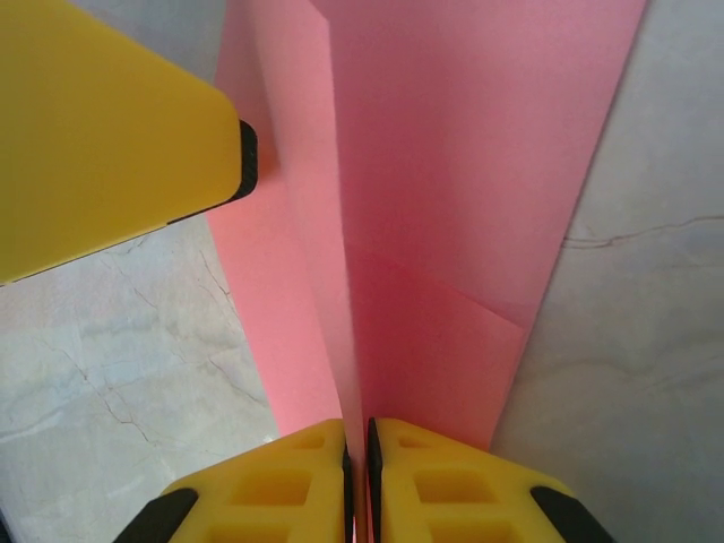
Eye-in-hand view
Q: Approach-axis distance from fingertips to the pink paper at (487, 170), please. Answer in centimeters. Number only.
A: 0.6
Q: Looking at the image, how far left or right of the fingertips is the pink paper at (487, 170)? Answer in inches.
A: right: 0.8
